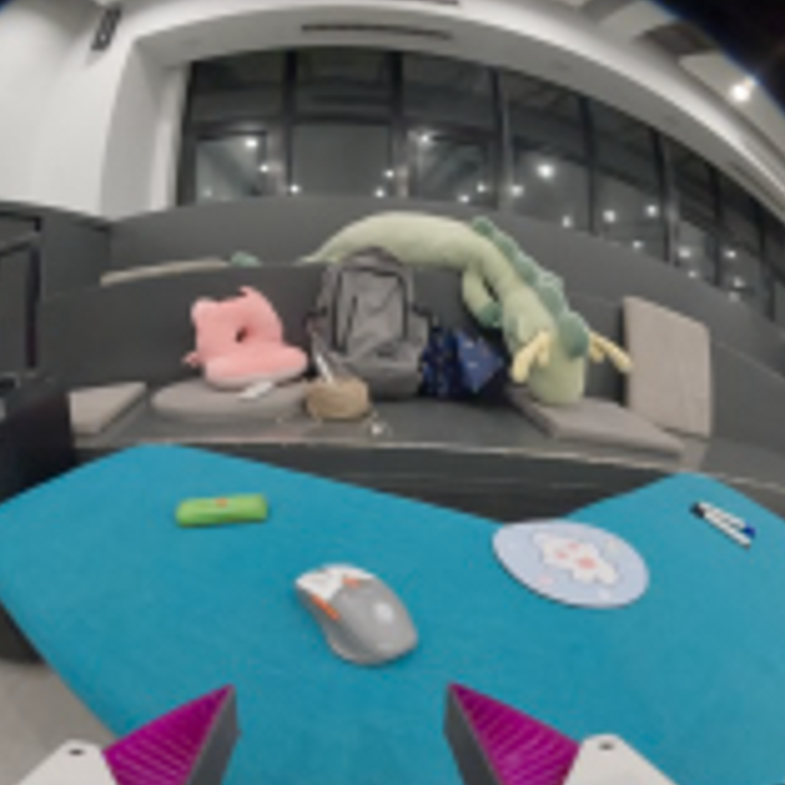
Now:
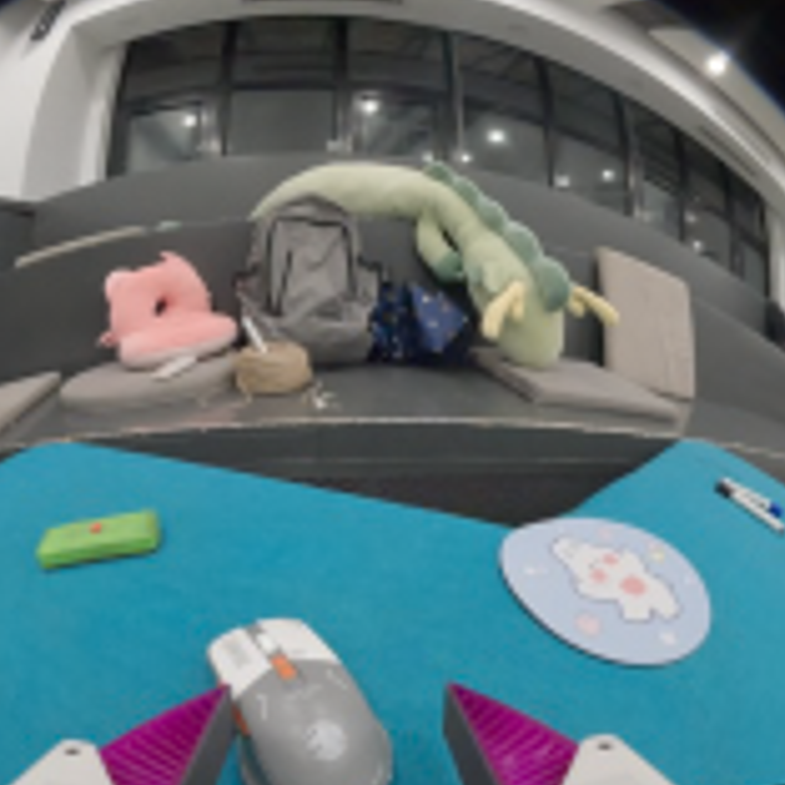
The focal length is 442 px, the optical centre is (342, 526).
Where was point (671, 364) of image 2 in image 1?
[688, 405]
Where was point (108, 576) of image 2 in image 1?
[231, 533]
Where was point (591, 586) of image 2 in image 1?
[553, 560]
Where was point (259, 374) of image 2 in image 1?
[326, 402]
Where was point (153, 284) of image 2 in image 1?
[235, 315]
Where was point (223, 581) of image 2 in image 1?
[312, 540]
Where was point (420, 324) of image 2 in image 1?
[462, 365]
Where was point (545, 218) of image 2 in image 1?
[583, 264]
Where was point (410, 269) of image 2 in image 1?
[456, 315]
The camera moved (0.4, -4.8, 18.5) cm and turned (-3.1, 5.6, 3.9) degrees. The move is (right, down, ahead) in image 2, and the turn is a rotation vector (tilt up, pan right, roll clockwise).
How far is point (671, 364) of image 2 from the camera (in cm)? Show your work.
Same point in image 1: (688, 405)
Lens distortion: too large to triangulate
Depth by eye ≈ 111.8 cm
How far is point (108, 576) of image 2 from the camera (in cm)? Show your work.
Same point in image 1: (231, 533)
Lens distortion: too large to triangulate
Depth by eye ≈ 31.2 cm
